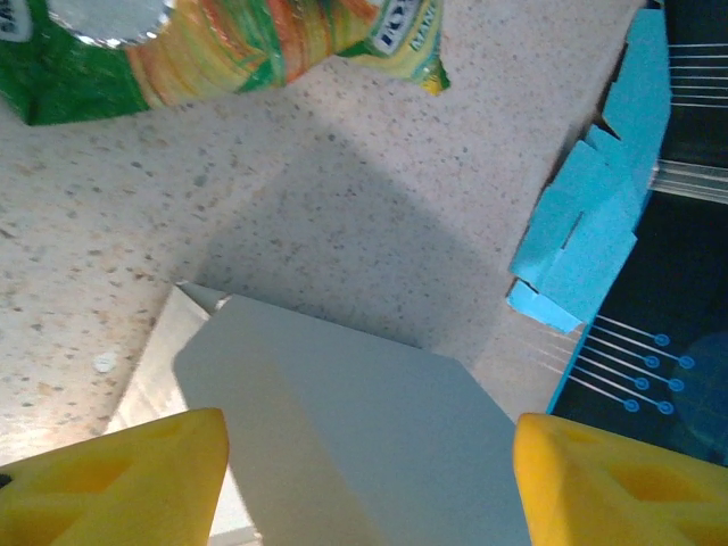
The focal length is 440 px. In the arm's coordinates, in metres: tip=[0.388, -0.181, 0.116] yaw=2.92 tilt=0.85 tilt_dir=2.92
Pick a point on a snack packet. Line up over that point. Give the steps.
Snack packet: at (216, 48)
Going straight down, the gripper lands at: (152, 281)
Offset right in the image ≈ 0.024 m
Offset up in the image ≈ 0.073 m
Image right, in the arm's axes = (cos(yaw), sin(yaw)) = (cos(2.92), sin(2.92)) = (-0.976, 0.220)
Image up, in the arm's axes = (-sin(yaw), cos(yaw)) = (-0.220, -0.976)
Move = offset right * image right + offset up * image up = 0.024 * (-0.976, 0.220) + 0.073 * (-0.220, -0.976) = (-0.039, -0.066) m
Goal = tip + move = (0.388, -0.181) + (-0.039, -0.066) = (0.349, -0.247) m
Length of the move = sqrt((-0.039)^2 + (-0.066)^2) = 0.077 m
Lined up already (within 0.02 m)? 0.077 >= 0.02, so no
